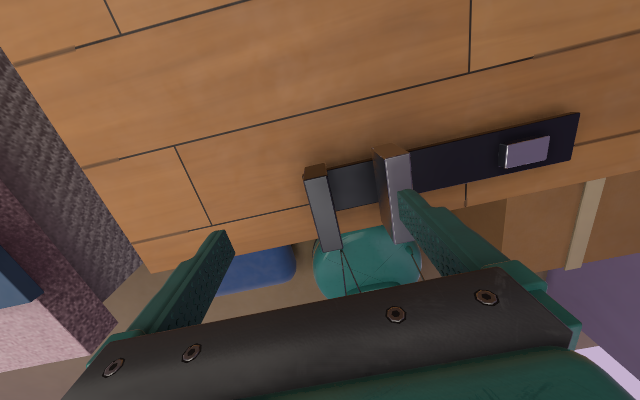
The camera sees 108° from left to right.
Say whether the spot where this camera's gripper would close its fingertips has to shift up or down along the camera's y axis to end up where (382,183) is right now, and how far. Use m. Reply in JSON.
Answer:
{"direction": "up", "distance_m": 0.033}

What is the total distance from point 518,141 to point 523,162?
0.027 m

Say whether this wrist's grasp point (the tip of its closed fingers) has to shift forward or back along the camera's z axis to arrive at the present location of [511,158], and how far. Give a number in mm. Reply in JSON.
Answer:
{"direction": "forward", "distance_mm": 129}

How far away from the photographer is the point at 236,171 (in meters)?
0.313

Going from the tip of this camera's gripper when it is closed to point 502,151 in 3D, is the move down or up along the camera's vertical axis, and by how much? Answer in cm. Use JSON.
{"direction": "up", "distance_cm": 7.4}

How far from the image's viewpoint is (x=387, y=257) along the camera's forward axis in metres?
1.083

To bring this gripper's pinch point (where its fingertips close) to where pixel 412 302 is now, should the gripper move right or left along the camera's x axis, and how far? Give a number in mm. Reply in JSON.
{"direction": "right", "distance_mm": 27}

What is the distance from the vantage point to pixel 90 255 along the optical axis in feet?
2.104

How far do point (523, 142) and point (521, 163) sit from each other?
26 millimetres

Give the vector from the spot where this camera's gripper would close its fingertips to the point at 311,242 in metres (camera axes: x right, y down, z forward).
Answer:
(-0.041, 0.216, 1.121)

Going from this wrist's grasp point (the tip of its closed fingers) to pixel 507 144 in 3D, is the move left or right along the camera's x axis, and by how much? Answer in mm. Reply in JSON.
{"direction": "right", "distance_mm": 226}

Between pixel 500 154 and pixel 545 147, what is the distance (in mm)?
46

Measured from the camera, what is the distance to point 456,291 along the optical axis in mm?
57

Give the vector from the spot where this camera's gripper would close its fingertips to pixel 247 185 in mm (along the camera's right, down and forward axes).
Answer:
(-95, -35, 170)

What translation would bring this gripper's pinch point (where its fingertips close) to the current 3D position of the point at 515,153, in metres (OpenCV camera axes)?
(0.237, -0.071, 0.127)

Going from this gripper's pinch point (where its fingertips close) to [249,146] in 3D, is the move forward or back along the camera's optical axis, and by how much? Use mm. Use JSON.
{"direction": "forward", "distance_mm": 149}

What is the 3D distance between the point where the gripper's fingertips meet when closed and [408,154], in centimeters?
12.4

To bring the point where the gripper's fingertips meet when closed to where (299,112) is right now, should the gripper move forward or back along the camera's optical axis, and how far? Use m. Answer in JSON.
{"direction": "forward", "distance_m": 0.135}

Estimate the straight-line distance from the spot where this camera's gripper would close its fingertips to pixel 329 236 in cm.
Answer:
10.9

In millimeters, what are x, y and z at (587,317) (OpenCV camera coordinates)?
(1399, 614, 1225)
